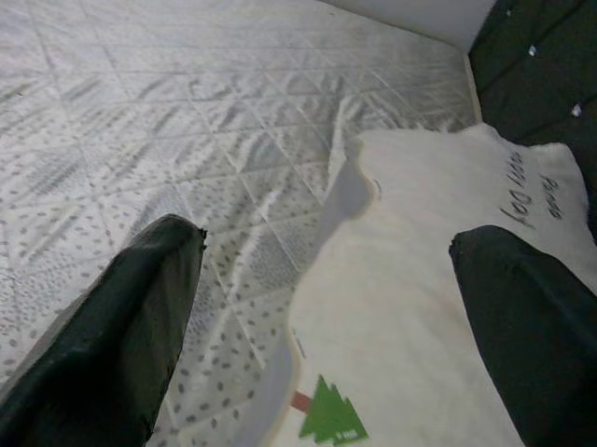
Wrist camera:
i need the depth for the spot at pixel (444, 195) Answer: 374 mm
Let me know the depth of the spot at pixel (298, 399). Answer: 269 mm
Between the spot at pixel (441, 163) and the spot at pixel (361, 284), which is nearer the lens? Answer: the spot at pixel (361, 284)
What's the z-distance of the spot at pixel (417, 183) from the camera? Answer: 394 mm
